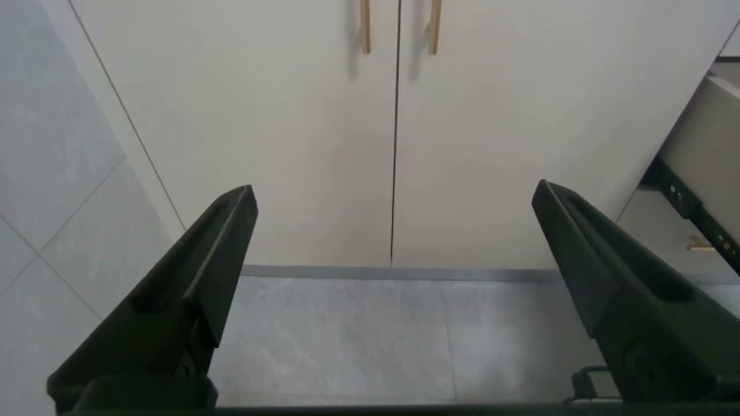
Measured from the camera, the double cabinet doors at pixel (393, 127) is 54 cm away.
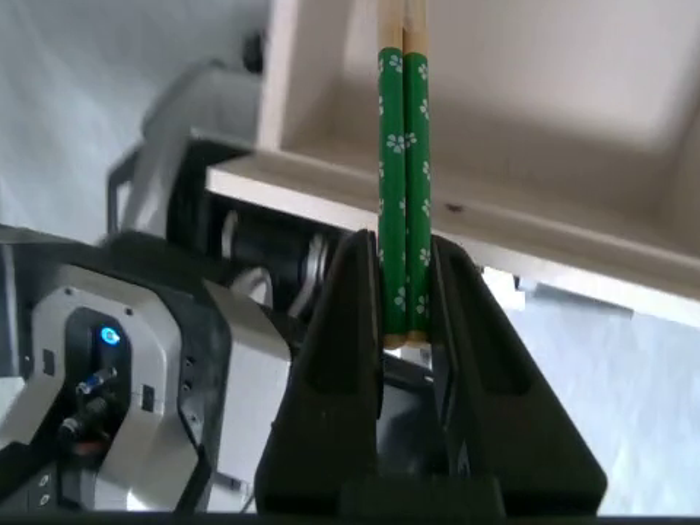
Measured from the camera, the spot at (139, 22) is 90 cm away.
